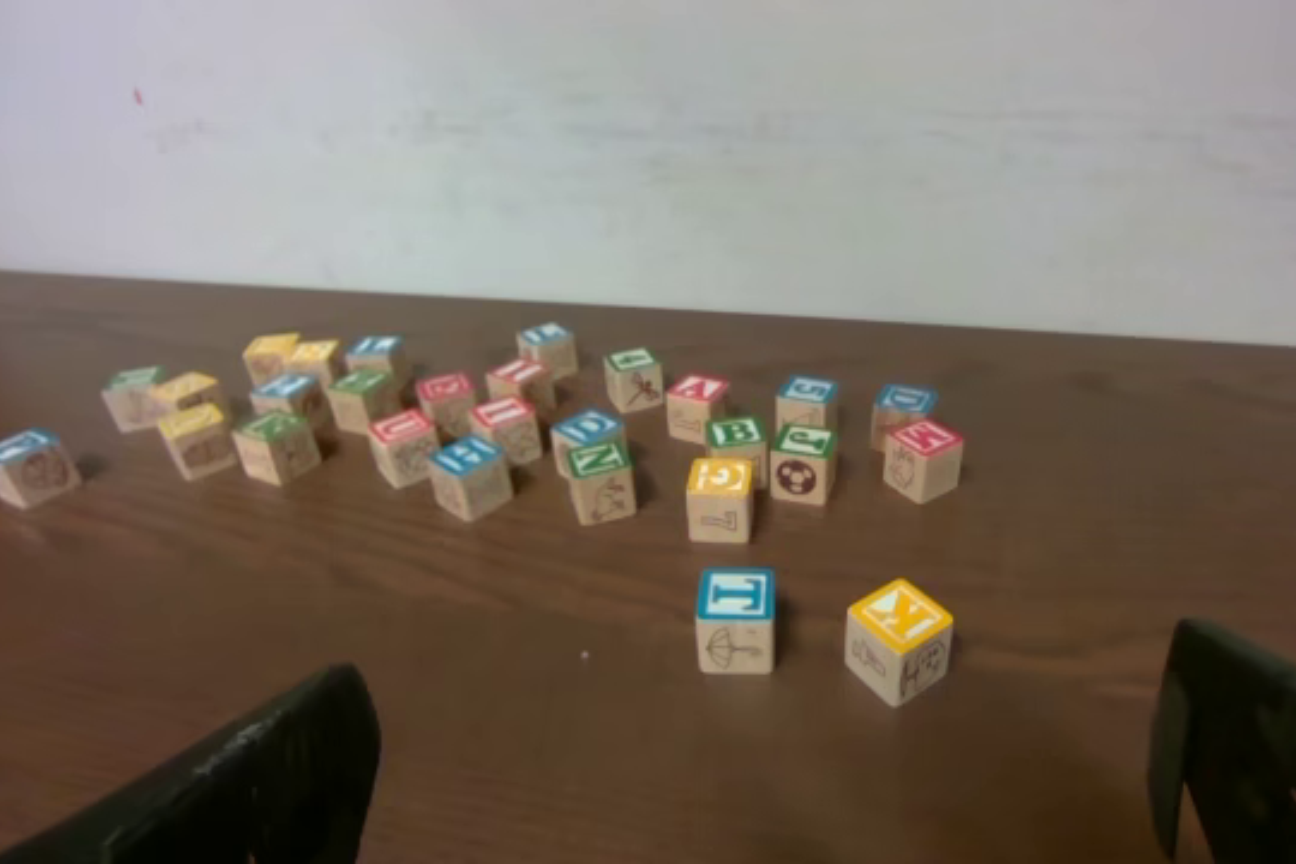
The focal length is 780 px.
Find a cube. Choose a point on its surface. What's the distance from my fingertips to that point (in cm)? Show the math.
Where the fingertips would meet: pixel (741, 714), depth ≈ 9.5 cm
Cube: pixel (898, 622), depth ≈ 29.7 cm
Ahead = object depth - fingertip depth = 29.7 - 9.5 = 20.2 cm
Right of the fingertips ≈ 5.9 cm
Down from the fingertips ≈ 3.9 cm
Distance = √(ahead² + right² + down²) = √(20.2² + 5.9² + 3.9²) = 21.4 cm
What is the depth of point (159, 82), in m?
0.653
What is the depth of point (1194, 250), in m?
0.545
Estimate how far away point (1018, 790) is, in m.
0.268
